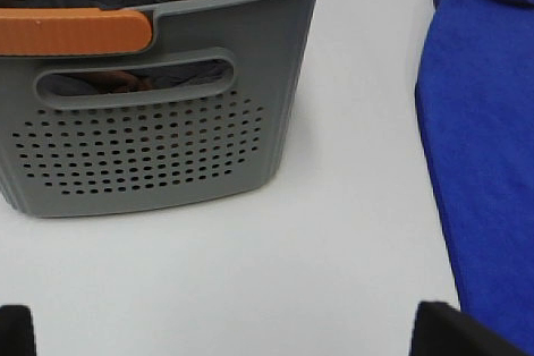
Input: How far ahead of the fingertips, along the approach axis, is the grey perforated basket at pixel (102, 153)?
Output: ~10.7 inches
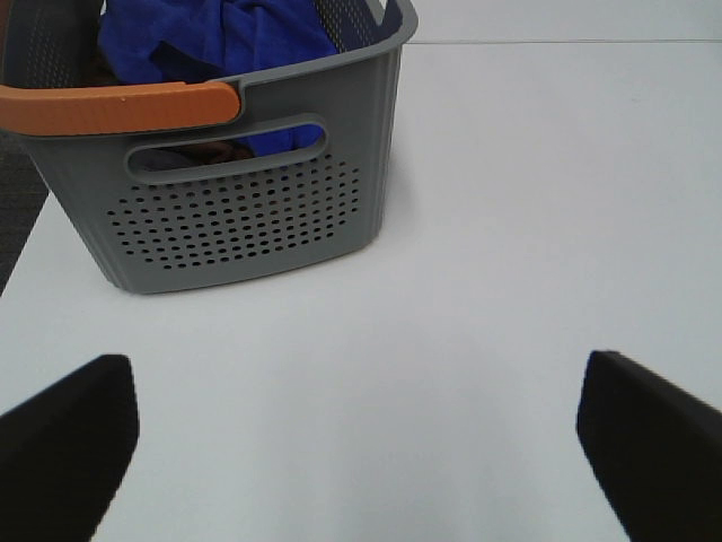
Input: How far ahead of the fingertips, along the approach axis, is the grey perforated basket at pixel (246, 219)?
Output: ~10.7 inches
